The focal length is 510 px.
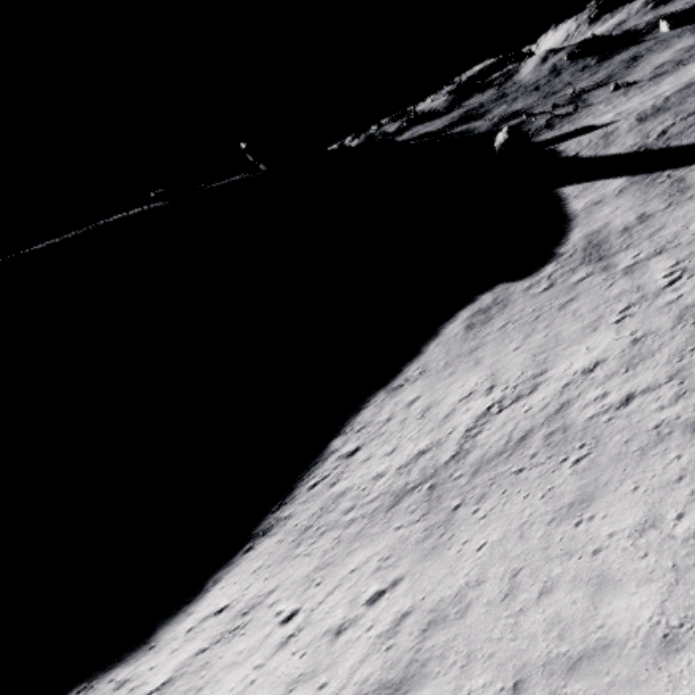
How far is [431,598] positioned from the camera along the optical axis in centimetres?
1254

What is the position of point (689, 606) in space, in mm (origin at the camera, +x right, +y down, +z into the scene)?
(6276, 4757, 8348)

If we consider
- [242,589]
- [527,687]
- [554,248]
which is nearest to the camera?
[527,687]

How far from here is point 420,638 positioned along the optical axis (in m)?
11.6

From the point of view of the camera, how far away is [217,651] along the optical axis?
16.4 m

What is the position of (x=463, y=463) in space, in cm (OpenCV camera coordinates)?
(415, 414, 1733)

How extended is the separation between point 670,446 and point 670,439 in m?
0.27

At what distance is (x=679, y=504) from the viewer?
411 inches

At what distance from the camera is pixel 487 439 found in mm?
17732

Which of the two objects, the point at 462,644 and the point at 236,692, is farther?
the point at 236,692

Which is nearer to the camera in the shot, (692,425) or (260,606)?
(692,425)

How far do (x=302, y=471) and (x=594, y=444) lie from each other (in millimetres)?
14426

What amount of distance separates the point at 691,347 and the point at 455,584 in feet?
35.9

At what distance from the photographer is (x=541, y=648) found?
937 centimetres

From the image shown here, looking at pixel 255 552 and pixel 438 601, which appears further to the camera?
pixel 255 552

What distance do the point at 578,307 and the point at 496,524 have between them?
46.1ft

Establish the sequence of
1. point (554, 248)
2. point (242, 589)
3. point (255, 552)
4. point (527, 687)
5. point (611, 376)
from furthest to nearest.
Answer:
point (554, 248)
point (255, 552)
point (242, 589)
point (611, 376)
point (527, 687)

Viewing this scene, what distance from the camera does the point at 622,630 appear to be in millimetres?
8698

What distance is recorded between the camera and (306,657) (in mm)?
13552

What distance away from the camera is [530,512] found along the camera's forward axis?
13.1 meters

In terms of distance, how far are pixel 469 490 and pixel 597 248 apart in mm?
21002

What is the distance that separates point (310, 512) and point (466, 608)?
10392 millimetres

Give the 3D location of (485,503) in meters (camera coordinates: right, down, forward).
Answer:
(4.21, 4.73, 14.64)
